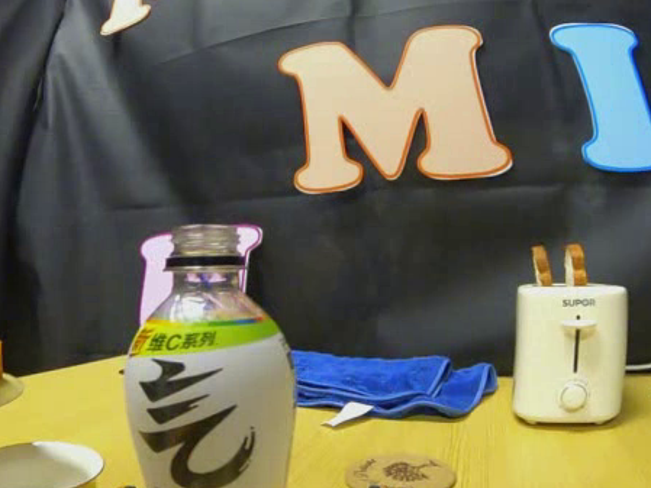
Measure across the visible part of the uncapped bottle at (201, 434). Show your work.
Actual span ≈ 5.5 cm
Endpoints: (132, 438), (293, 431)
Span in the image = √((293 − 132)² + (438 − 431)²) = 161 px
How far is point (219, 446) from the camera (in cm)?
14.2
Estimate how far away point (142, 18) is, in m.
0.917
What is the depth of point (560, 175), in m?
0.599
